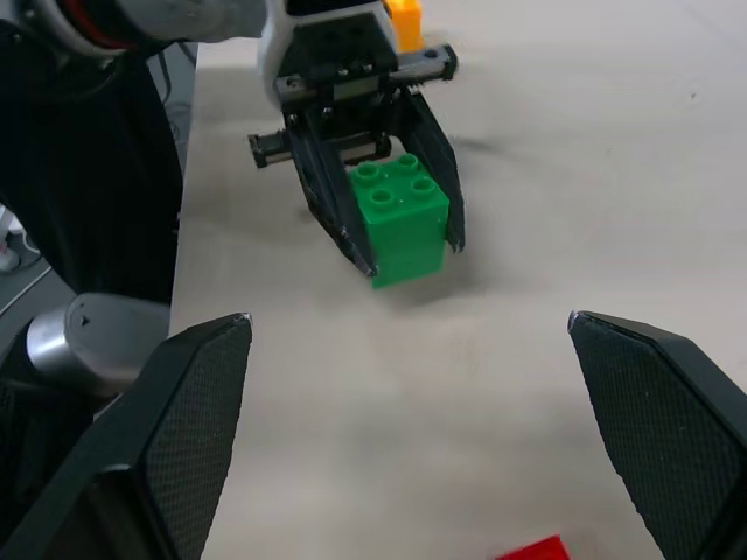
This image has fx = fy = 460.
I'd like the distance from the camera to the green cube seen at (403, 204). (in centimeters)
about 17.6 centimeters
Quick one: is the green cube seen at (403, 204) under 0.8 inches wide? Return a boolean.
false
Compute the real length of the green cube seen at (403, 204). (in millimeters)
about 50 millimeters
